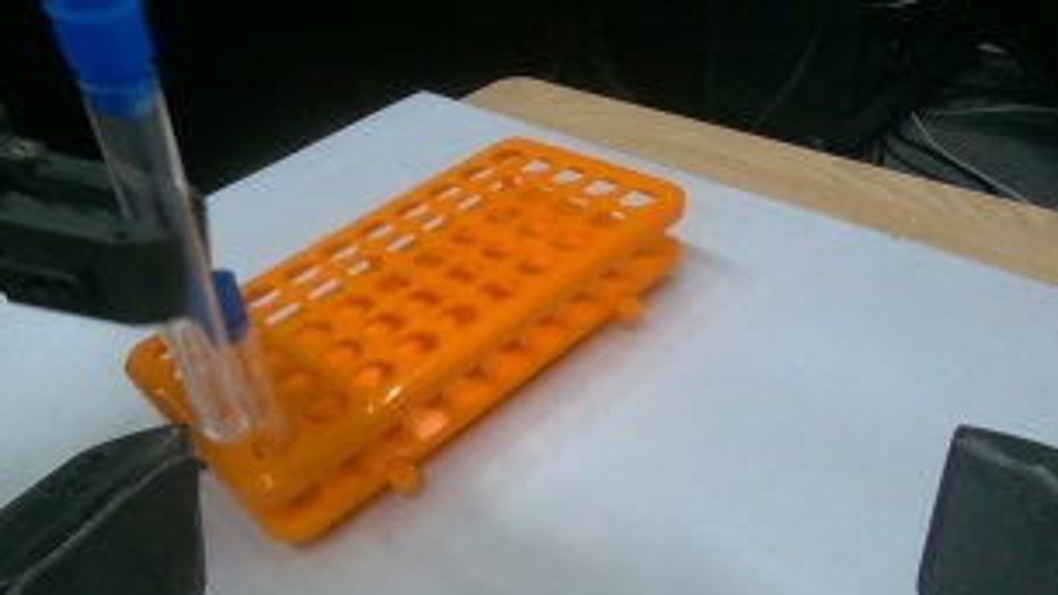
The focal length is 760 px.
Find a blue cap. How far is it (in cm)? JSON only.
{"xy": [123, 36], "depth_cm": 13.7}
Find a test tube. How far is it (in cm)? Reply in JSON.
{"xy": [158, 179], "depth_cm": 15.6}
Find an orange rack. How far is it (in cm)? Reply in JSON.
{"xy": [408, 318], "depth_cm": 31.2}
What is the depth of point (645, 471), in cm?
29.6
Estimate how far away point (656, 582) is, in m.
0.26
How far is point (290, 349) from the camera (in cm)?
31.3
